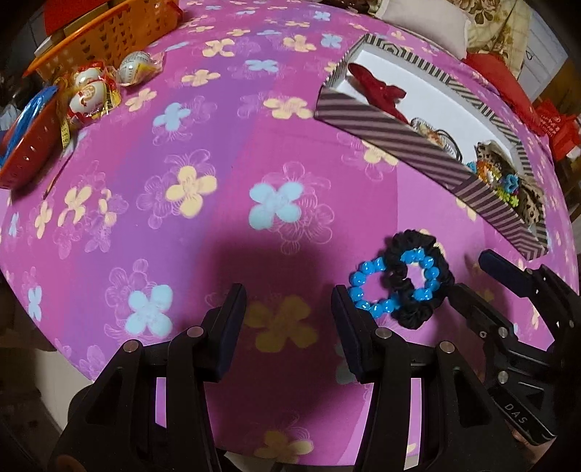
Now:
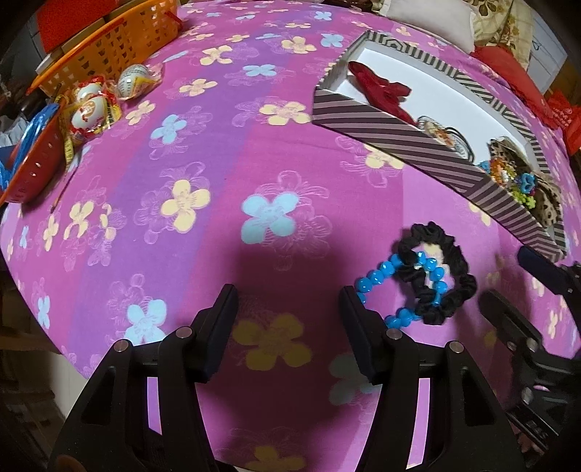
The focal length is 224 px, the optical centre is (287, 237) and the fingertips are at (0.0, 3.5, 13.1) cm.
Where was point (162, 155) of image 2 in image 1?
[165, 142]
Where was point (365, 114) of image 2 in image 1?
[364, 113]
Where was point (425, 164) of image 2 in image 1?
[417, 162]
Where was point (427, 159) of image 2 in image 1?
[420, 157]
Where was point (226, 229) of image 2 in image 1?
[234, 214]
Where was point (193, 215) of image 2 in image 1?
[199, 201]
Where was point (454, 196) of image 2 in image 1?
[443, 192]
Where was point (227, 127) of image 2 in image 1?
[232, 117]
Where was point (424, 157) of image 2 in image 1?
[417, 156]
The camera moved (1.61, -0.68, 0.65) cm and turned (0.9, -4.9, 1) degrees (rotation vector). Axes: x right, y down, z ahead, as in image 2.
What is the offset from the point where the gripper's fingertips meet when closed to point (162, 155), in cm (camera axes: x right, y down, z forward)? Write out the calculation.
In image 1: (165, 142)
Lens distortion: significant, but it mostly cancels in the depth
With the camera's turn undone = (165, 142) rotated by (-0.9, 4.9, -1) degrees = (188, 152)
Parallax in x = 188 - 162 = 26 px
Pixels from centre = 188 - 287 = -99 px
Depth = (focal length · move right - pixels from centre · move ahead) / parallax = (224 · 1.61 - (-99) · 0.65) / 26 = (360.64 - (-64.35)) / 26 = 424.99 / 26 = 16.3 cm
Right of the camera ≈ -10.8 cm
Down from the camera ≈ -7.1 cm
From the fingertips = (right, down, depth) - fingertips = (-10.8, -7.1, 16.3) - (0.0, 3.5, 13.1) = (-10.8, -10.6, 3.2) cm
If I closed now, would that point be between the fingertips? no
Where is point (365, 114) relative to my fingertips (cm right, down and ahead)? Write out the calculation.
In image 1: (364, 113)
Lens distortion: too large to triangulate
Depth by eye ≈ 13.6 cm
Right of the camera ≈ 5.6 cm
Down from the camera ≈ -8.9 cm
From the fingertips = (right, down, depth) - fingertips = (5.6, -8.9, 13.6) - (0.0, 3.5, 13.1) = (5.6, -12.4, 0.5) cm
If I closed now, would that point be between the fingertips? no
